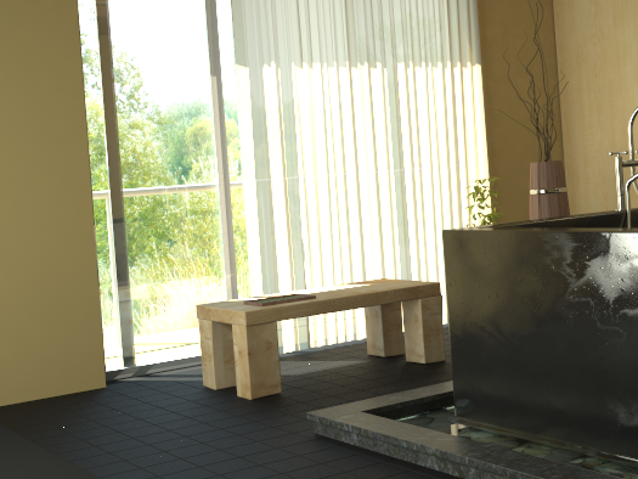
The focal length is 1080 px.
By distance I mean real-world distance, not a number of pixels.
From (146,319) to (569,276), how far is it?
2.98 metres

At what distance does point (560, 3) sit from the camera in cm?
708

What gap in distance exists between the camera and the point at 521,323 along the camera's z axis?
3672mm

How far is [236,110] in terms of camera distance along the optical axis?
20.2ft

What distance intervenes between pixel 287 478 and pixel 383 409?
69 centimetres

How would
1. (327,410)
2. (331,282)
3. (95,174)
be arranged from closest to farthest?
(327,410) < (95,174) < (331,282)

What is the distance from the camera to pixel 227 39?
6116 millimetres

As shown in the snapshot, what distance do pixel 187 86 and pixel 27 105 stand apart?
95 centimetres

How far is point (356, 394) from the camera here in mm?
4854

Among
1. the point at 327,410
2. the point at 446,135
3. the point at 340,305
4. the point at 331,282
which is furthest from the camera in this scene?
the point at 446,135

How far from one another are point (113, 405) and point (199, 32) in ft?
7.01

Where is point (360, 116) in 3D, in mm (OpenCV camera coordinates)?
(243, -723, 6290)

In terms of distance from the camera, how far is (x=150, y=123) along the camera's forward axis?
230 inches

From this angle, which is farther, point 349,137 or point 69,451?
point 349,137

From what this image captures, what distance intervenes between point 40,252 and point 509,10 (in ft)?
11.2

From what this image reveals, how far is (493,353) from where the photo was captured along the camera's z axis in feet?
12.5

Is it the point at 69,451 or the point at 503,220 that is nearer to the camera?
the point at 69,451

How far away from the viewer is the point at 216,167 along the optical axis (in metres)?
6.05

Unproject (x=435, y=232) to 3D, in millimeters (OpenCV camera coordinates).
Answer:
(718, -41, 6598)

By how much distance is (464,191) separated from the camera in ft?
22.1

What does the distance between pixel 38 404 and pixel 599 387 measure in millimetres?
2931

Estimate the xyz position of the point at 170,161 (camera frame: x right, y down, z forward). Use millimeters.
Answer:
(-803, -429, 5918)

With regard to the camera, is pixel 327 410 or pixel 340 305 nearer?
pixel 327 410
